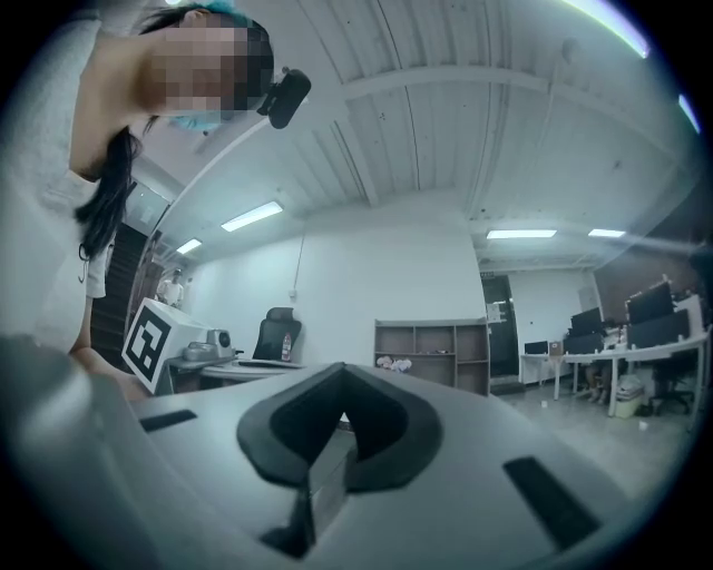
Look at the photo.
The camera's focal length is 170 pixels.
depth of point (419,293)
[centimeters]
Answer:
144.0 centimeters
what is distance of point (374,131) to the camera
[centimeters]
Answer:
125.0 centimeters
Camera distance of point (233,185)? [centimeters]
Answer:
174.2 centimeters
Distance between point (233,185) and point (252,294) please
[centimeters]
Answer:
151.3 centimeters
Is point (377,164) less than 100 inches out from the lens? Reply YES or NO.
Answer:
YES
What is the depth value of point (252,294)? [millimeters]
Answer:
2157 millimeters
